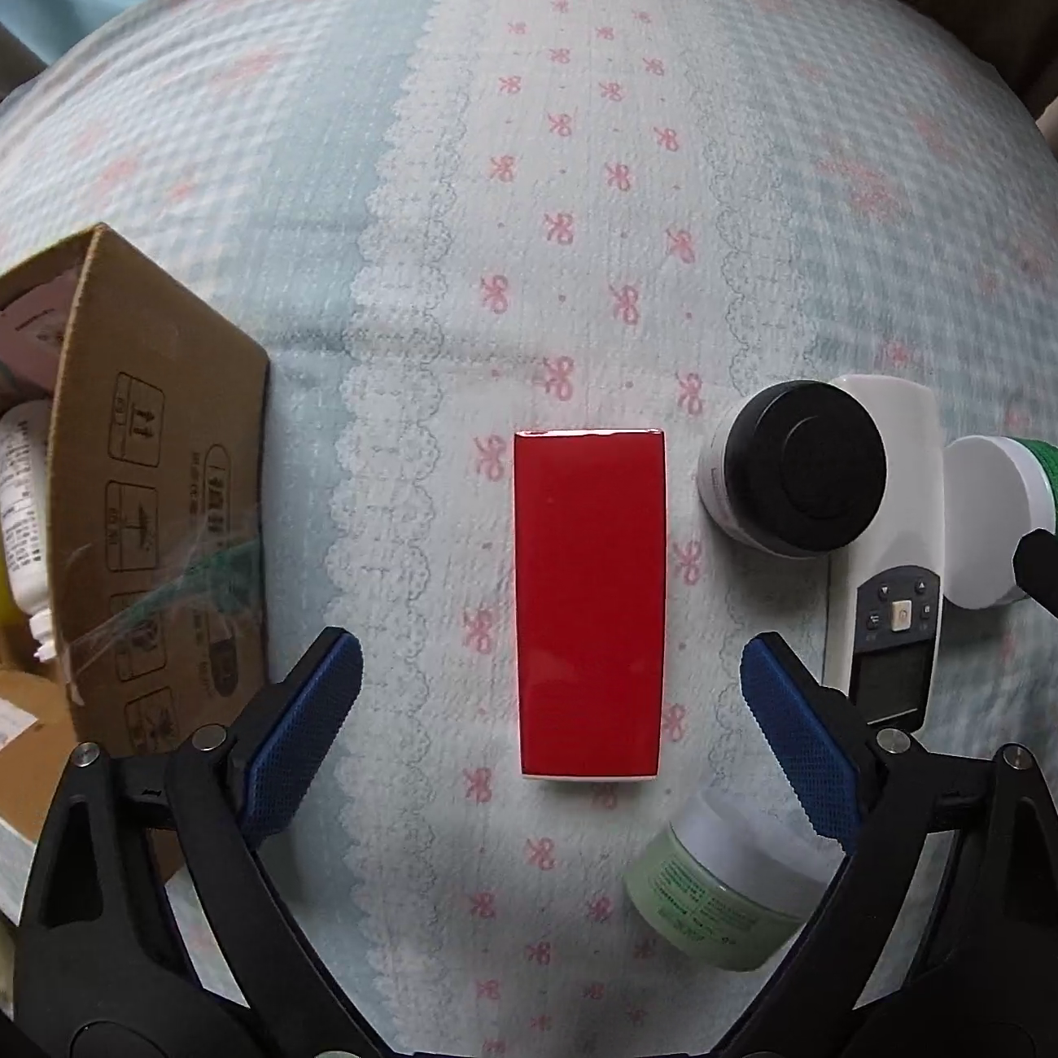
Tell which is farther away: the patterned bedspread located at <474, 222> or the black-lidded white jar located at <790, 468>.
The patterned bedspread
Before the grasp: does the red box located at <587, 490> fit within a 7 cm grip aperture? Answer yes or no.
Yes
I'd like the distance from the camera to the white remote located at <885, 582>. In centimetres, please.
Approximately 15.8 cm
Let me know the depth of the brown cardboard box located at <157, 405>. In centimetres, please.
Approximately 10.1 cm
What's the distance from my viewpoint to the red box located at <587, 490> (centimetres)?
Approximately 13.4 cm
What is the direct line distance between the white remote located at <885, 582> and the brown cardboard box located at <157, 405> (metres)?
Approximately 0.245 m
